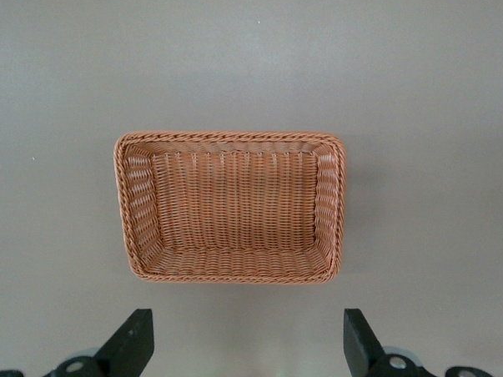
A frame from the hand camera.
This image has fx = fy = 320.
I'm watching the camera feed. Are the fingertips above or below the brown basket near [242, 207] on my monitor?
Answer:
Below.
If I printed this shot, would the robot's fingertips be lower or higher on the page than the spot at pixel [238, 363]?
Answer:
Higher.
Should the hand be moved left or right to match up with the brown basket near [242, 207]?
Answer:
Left.
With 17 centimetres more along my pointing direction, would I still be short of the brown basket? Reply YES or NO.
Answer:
YES.
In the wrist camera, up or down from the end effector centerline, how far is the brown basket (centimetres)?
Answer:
Up by 0.5 centimetres.
